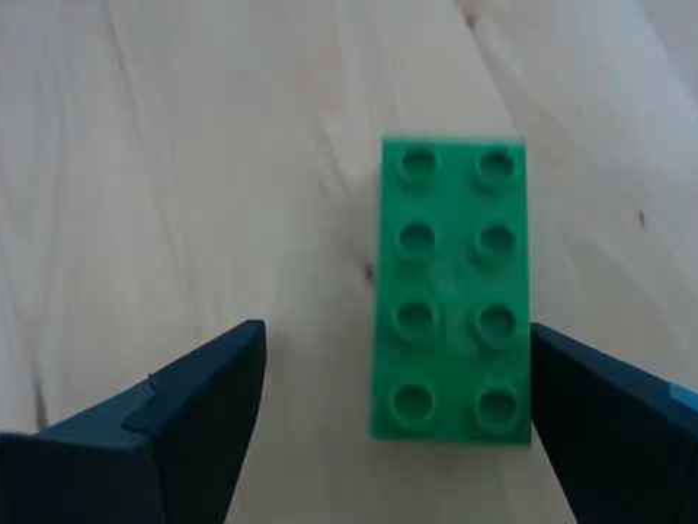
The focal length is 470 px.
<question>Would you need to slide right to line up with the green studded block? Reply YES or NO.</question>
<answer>YES.</answer>
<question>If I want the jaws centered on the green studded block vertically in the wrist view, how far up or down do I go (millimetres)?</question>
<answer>17 up</answer>
